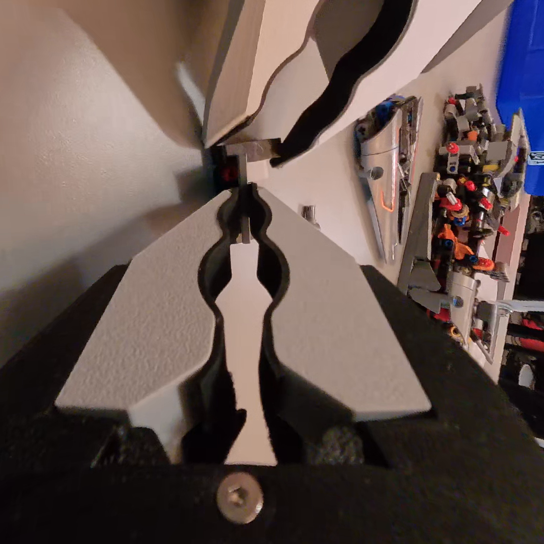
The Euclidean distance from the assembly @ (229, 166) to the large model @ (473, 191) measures 244 mm.
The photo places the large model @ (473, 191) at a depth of 315 mm.
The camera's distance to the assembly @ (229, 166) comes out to 147 mm.
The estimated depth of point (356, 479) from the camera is 56 mm.
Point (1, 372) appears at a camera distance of 68 mm.
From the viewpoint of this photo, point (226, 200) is 120 mm away.
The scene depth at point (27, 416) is 63 mm.
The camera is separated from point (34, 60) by 97 mm.
